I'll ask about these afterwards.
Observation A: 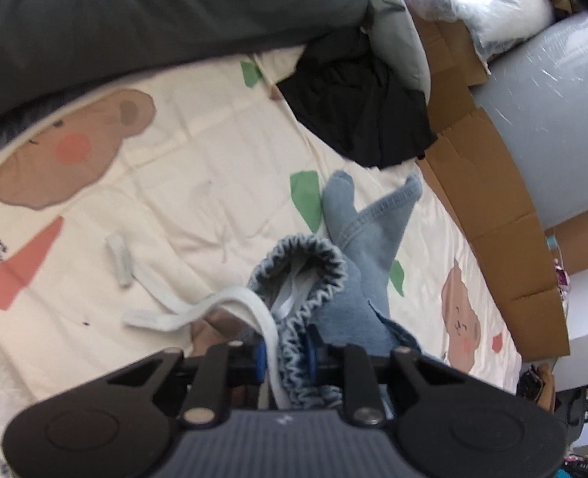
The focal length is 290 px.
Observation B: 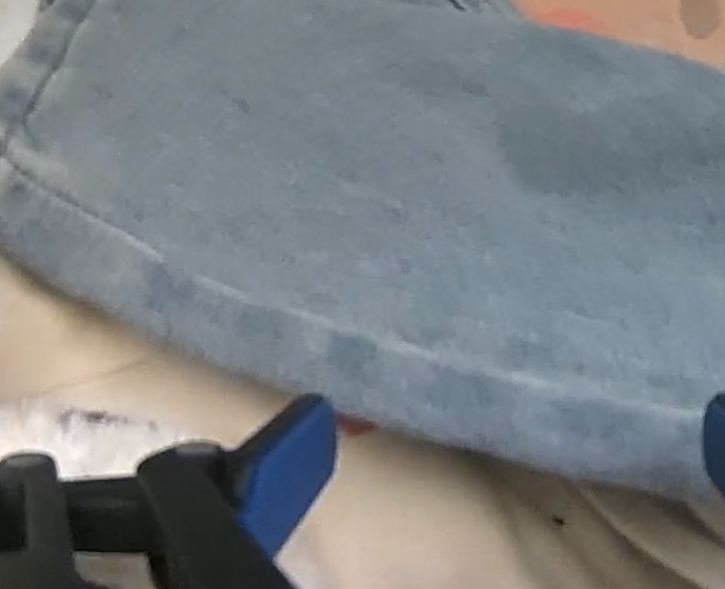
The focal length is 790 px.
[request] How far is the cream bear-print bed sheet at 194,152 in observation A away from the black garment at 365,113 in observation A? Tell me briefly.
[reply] Approximately 0.259 metres.
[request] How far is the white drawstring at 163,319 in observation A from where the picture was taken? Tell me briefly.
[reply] 0.204 metres or so.
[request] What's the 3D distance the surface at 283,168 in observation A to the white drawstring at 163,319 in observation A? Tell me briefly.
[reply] Close to 0.213 metres.
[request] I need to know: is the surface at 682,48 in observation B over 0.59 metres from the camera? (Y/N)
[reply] N
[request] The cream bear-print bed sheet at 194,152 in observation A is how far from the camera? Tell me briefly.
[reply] I'd say 0.280 metres.
